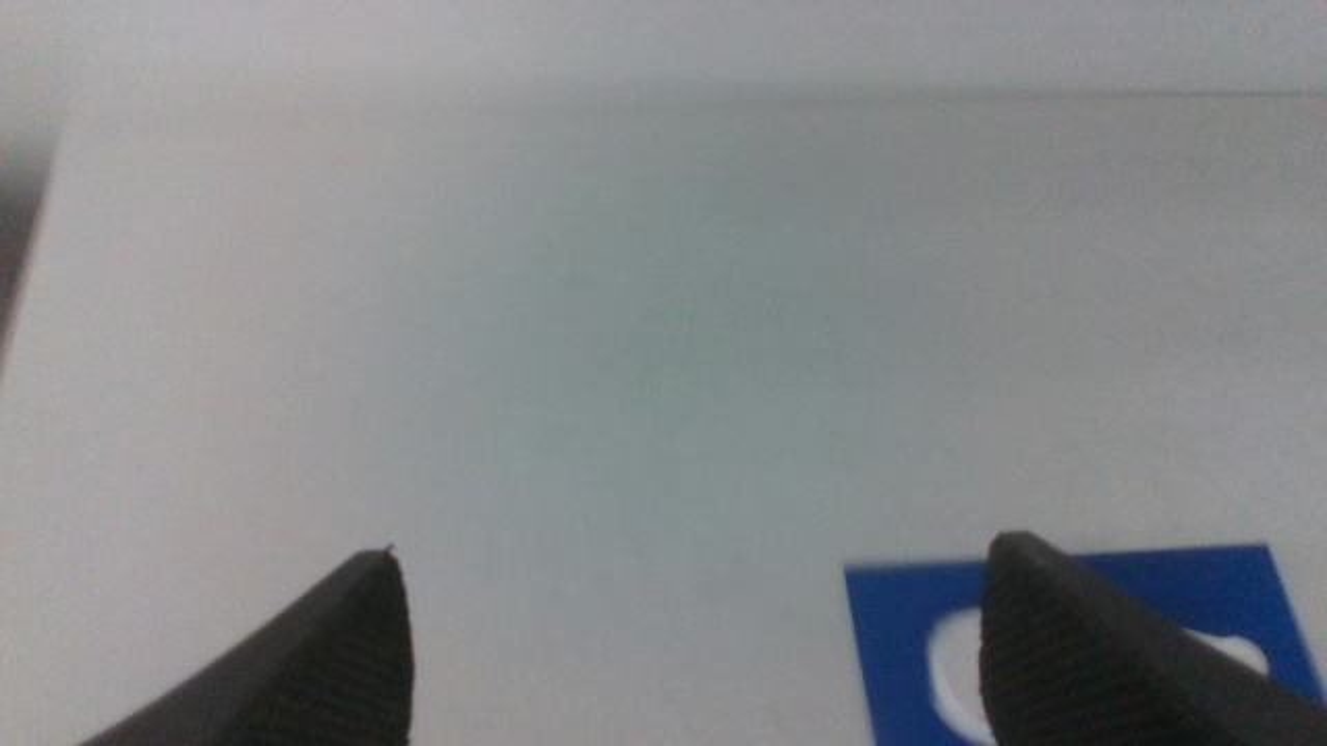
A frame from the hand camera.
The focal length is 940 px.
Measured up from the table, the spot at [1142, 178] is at 0.0 cm.
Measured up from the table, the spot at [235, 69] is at 3.8 cm.
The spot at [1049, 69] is 2.1 cm above the table.
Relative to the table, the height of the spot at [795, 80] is 1.8 cm.
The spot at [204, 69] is 3.9 cm above the table.
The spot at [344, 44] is 5.5 cm above the table.
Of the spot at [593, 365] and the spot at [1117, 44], the spot at [593, 365] is lower.
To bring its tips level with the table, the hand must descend 31.0 cm.
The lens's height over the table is 42.8 cm.
